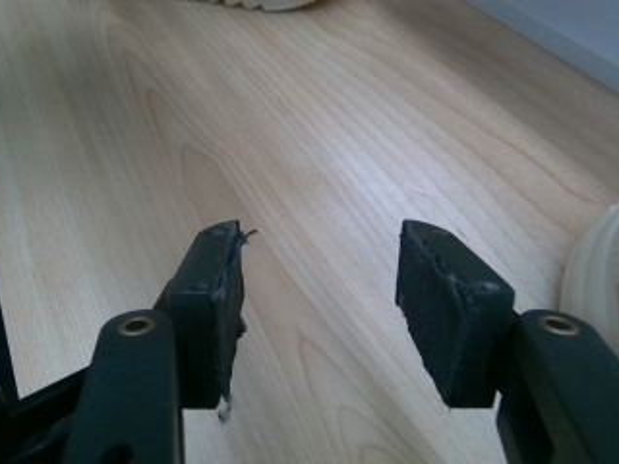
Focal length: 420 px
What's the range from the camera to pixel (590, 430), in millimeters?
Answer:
Approximately 51 mm.
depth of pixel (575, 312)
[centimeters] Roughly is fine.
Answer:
About 15 cm.
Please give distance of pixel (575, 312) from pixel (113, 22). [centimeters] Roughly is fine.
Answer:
approx 34 cm
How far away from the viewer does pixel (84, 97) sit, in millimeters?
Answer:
Looks like 272 mm.
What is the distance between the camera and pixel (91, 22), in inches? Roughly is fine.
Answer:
Pixel (91, 22) sits about 12 in away.
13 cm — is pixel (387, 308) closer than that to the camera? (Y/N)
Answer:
N
